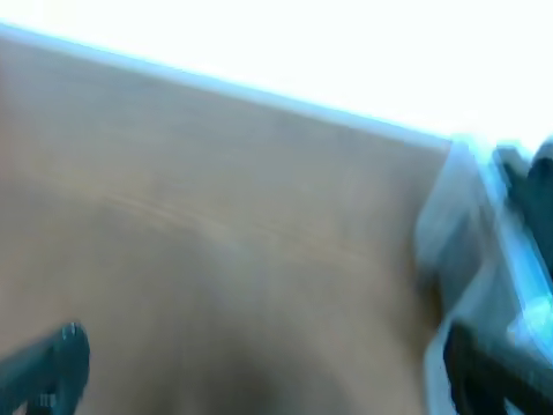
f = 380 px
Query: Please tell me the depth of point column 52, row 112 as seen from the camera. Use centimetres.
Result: The depth is 42.3 cm.
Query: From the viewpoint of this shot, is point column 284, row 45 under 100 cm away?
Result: yes
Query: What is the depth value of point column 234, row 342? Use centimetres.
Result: The camera is 26.5 cm from point column 234, row 342.
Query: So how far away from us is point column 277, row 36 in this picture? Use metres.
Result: Maybe 0.539 m.
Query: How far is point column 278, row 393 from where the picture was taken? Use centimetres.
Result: About 24.5 cm.
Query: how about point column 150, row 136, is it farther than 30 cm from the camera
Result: yes
